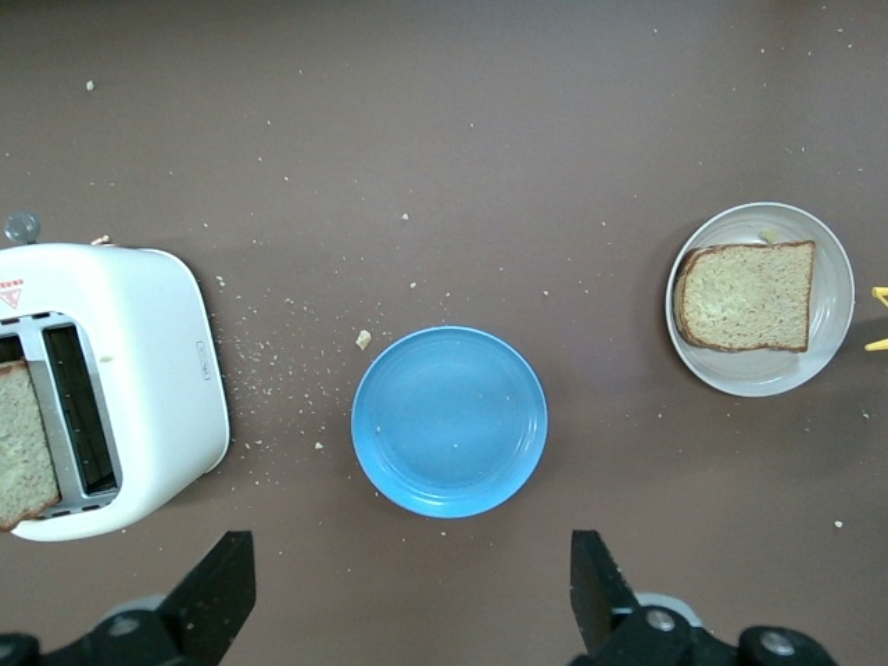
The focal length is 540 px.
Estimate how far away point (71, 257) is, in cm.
38.1
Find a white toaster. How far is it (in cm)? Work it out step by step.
Position in the image: (106, 322)
Endpoints: (103, 246), (125, 526)
Span in the image = sqrt((125 - 103)**2 + (526 - 246)**2) = 281 px
Real span ~ 21.5 cm
Depth = focal length * real span / span in the image = 540 * 21.5 / 281 = 41.3 cm
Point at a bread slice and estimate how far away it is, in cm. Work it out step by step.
Position in the image: (741, 299)
Endpoints: (675, 293), (809, 296)
Span in the image = sqrt((809 - 675)**2 + (296 - 293)**2) = 134 px
Real span ~ 14.2 cm
Depth = focal length * real span / span in the image = 540 * 14.2 / 134 = 57.2 cm
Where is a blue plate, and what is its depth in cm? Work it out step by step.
Position in the image: (448, 415)
Endpoints: (353, 421), (547, 421)
Span in the image = 547 - 353 = 194 px
Real span ~ 19.7 cm
Depth = focal length * real span / span in the image = 540 * 19.7 / 194 = 54.8 cm
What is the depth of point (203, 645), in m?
0.118
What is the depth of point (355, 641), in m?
0.586
